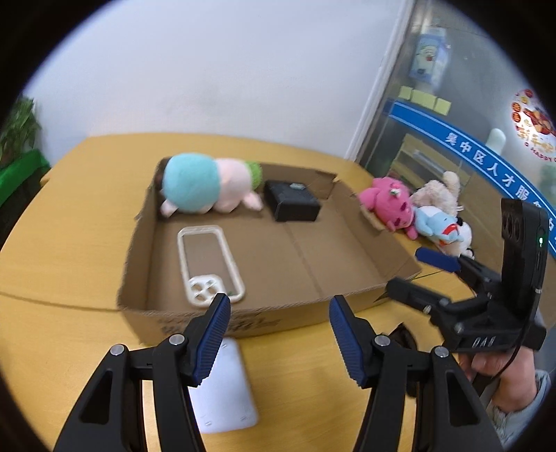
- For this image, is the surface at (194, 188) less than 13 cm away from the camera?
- No
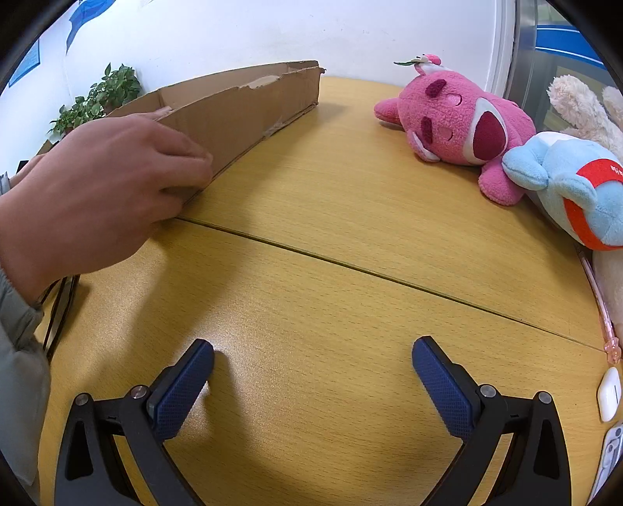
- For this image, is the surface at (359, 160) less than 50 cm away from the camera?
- Yes
